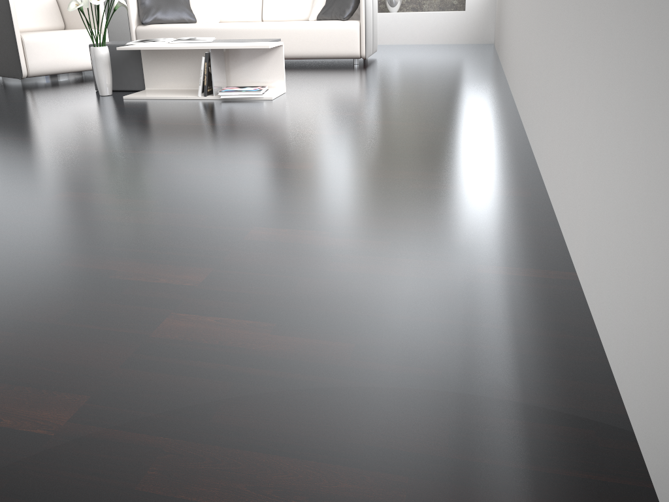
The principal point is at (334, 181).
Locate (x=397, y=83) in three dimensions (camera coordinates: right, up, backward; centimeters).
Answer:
(43, 67, -394)

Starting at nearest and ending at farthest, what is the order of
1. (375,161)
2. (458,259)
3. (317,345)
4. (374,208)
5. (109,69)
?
1. (317,345)
2. (458,259)
3. (374,208)
4. (375,161)
5. (109,69)

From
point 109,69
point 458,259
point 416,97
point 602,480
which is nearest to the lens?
point 602,480

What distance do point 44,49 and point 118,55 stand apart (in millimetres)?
951

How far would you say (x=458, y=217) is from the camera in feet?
4.96

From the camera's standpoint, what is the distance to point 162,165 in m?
2.07

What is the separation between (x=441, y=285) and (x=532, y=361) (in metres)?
0.28

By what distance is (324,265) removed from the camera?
126 cm

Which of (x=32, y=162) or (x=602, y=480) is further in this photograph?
(x=32, y=162)

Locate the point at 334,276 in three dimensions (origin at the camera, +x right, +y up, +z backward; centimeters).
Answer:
(0, -20, -120)

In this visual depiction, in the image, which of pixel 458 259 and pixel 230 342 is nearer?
pixel 230 342

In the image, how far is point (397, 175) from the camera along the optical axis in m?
1.88

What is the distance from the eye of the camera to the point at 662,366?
663mm

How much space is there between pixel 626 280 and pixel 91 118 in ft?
9.12

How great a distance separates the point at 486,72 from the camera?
14.4ft

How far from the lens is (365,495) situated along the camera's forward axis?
67cm

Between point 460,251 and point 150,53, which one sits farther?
point 150,53

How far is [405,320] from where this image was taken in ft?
3.39

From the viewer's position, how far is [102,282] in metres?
1.21

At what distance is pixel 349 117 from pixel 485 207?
1352 mm

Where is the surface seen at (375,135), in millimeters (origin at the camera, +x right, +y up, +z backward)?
(176, 197, -2443)

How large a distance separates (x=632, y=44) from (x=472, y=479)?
0.64 m

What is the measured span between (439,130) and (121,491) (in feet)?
6.71
